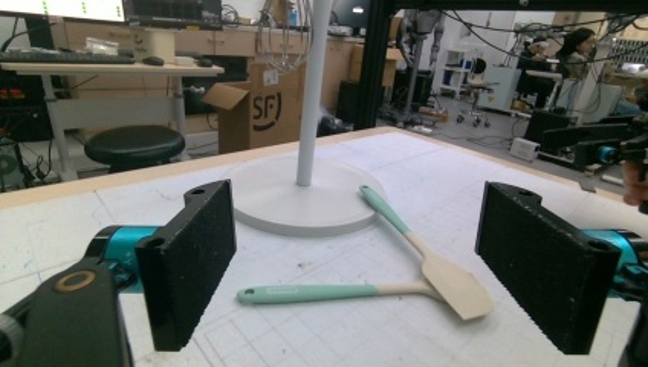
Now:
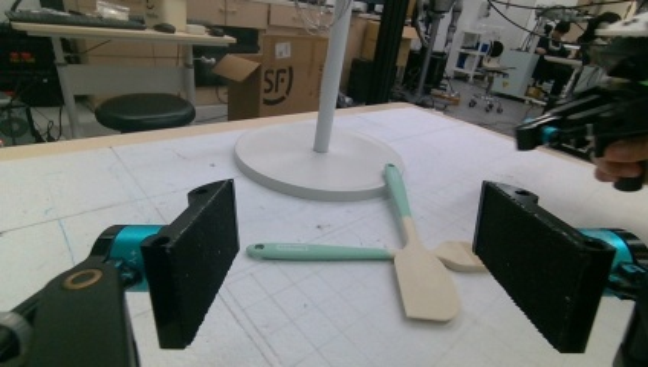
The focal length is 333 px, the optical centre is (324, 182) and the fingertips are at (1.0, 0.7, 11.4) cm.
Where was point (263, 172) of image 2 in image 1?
[246, 210]
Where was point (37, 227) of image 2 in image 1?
[16, 282]
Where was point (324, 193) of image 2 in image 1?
[306, 229]
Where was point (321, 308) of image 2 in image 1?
[300, 352]
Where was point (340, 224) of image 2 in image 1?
[321, 261]
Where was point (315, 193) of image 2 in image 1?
[297, 230]
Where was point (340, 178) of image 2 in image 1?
[321, 212]
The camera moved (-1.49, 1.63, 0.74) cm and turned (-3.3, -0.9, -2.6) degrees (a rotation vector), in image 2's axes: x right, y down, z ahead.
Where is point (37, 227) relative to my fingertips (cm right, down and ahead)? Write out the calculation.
Same point in image 1: (16, 282)
Lens distortion: small
Corrected for the turn = (16, 282) rotated by (3.3, 0.9, 2.6) degrees = (26, 247)
Parallax in y = 247 - 227 = 20 px
Pixels from centre = 247 - 182 = 65 px
Depth = (focal length · move down - pixels from centre · move ahead) / parallax = (333 · 1.63 - 65 · 0.74) / 20 = (542.79 - 48.1) / 20 = 494.69 / 20 = 24.7 cm
Right of the camera ≈ -21.5 cm
Down from the camera ≈ 3.3 cm
From the fingertips = (right, down, depth) - fingertips = (-21.5, 3.3, 24.7) - (1.0, 0.7, 11.4) = (-22.5, 2.6, 13.3) cm
Between the fingers? no
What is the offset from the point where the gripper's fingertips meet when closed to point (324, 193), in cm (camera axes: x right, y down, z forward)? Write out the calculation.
Same point in image 1: (306, 229)
Lens distortion: small
Corrected for the turn = (306, 229) rotated by (3.3, 0.9, 2.6) degrees = (310, 209)
Parallax in y = 209 - 193 = 16 px
Pixels from centre = 209 - 182 = 27 px
Depth = (focal length · move down - pixels from centre · move ahead) / parallax = (333 · 1.63 - 27 · 0.74) / 16 = (542.79 - 19.98) / 16 = 522.81 / 16 = 32.7 cm
Right of the camera = (x - centre x) · depth / focal length = (324 - 324) · 32.7 / 333 = 0.0 cm
Down from the camera = (y - centre y) · depth / focal length = (193 - 182) · 32.7 / 333 = 1.1 cm
From the fingertips = (right, down, depth) - fingertips = (0.0, 1.1, 32.7) - (1.0, 0.7, 11.4) = (-1.0, 0.4, 21.3) cm
Between the fingers? no
